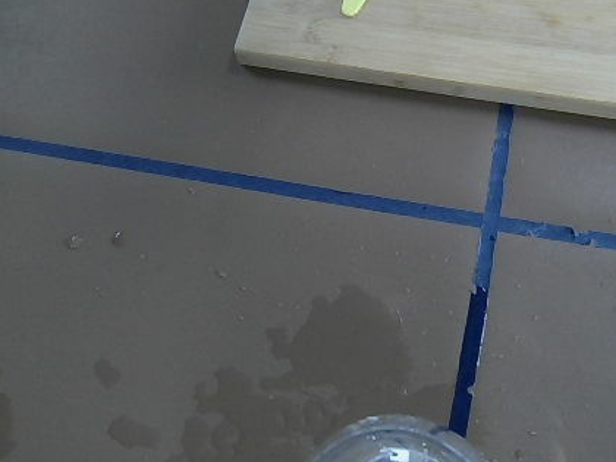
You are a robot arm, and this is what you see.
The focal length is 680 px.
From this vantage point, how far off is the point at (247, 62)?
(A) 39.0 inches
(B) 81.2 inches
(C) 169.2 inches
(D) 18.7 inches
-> (D)
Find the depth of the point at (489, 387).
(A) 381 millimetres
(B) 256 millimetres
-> (A)
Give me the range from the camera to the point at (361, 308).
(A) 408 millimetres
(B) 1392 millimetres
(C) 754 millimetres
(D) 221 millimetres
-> (A)
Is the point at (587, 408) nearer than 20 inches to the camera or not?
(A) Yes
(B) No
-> (A)
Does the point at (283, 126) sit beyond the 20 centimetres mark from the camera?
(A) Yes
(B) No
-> (A)
